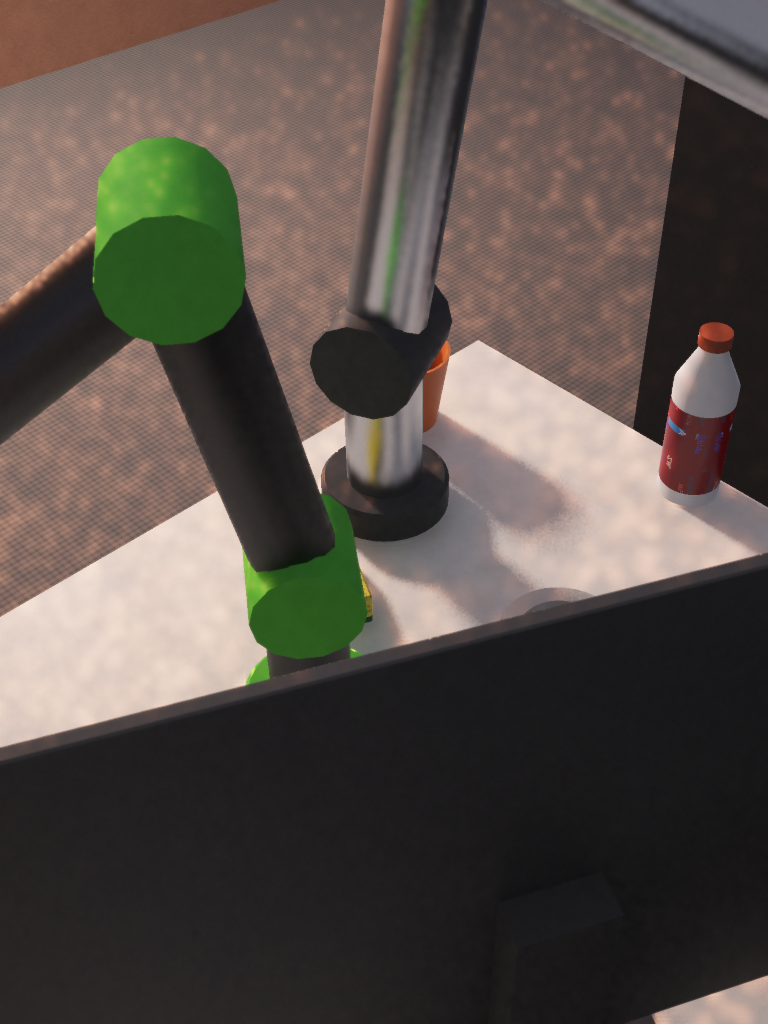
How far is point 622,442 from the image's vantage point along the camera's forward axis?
1318 millimetres

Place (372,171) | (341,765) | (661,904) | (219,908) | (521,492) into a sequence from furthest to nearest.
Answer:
1. (521,492)
2. (372,171)
3. (661,904)
4. (219,908)
5. (341,765)

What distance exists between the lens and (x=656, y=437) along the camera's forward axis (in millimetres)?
1826

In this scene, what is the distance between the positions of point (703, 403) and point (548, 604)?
23.1 cm

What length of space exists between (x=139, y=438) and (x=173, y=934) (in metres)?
1.810

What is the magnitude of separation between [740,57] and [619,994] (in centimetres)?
58.7

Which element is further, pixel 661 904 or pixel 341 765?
pixel 661 904

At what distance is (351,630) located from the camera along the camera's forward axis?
93.3cm

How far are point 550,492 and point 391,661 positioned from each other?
0.798m

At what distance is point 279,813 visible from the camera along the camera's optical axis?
524mm

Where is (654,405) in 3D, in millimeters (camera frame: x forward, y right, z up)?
(1798, 376, 148)

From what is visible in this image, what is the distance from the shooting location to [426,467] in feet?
4.067

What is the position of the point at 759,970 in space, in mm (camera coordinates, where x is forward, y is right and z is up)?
(784, 228, -278)

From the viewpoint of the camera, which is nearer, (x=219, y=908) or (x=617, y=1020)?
(x=219, y=908)

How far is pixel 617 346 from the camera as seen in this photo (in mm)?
2491

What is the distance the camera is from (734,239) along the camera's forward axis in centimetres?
155.8

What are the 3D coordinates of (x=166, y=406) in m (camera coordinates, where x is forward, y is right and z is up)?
(2.374, -0.399, 0.194)

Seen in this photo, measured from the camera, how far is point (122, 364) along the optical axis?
2472mm

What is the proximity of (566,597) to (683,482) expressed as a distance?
191 millimetres

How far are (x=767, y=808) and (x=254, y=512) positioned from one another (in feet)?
1.252

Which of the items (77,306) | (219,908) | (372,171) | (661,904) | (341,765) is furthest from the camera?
(372,171)

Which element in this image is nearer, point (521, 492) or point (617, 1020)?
point (617, 1020)

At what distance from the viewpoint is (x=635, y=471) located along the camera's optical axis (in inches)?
50.56
